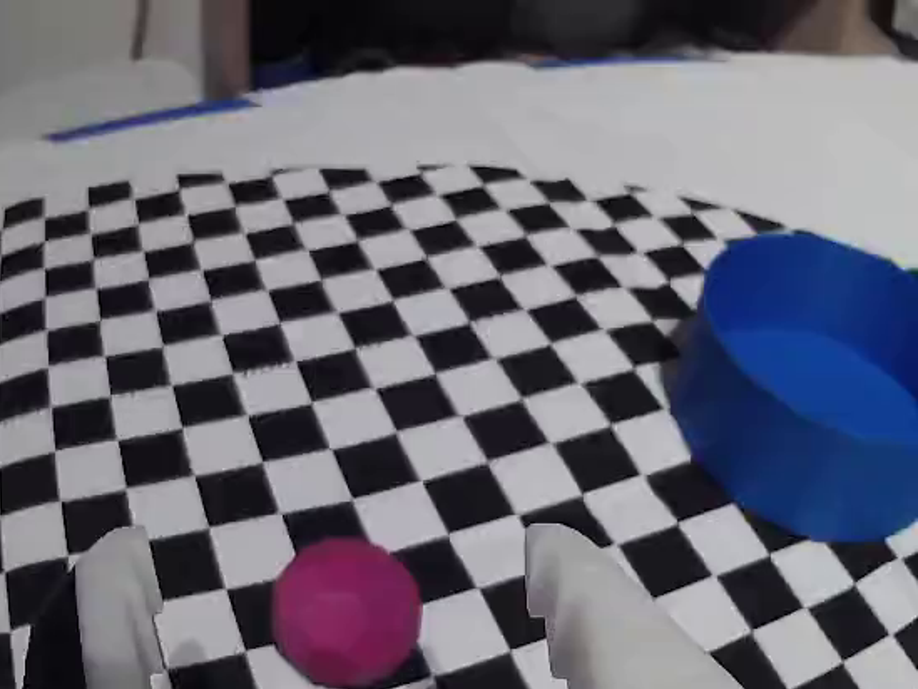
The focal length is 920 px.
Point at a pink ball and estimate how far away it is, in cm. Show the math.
Pixel: (346, 601)
Edge pixels: (293, 561), (398, 666)
Size in the image = sqrt((398 - 293)^2 + (666 - 561)^2) = 148 px
Actual size: about 3.3 cm
Depth = focal length * actual size / size in the image = 920 * 3.3 / 148 = 20.5 cm
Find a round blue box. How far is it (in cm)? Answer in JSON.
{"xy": [823, 467], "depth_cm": 22.6}
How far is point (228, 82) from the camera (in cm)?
84.7
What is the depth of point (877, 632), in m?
0.220
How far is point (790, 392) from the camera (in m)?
0.290
